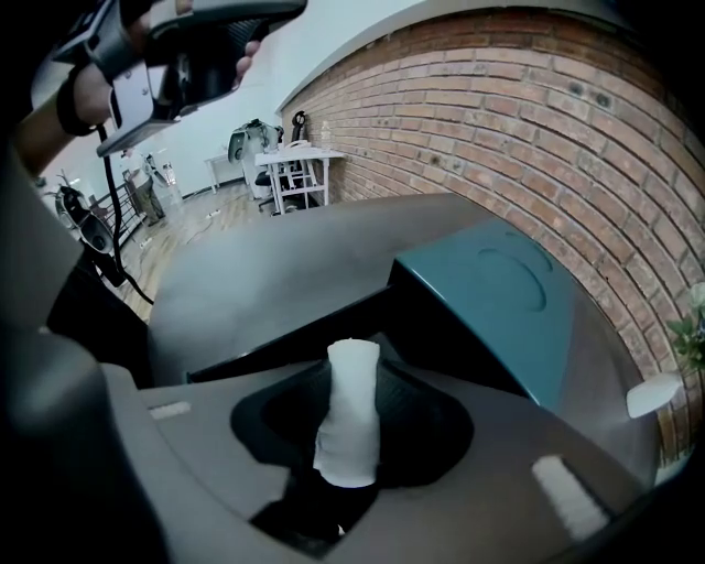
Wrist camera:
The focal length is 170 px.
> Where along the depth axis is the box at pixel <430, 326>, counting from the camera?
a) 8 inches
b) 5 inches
b
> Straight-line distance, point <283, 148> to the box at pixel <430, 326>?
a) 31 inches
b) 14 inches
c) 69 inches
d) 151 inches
c
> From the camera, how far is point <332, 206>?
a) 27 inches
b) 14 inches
b
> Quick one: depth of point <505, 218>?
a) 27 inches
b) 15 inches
b
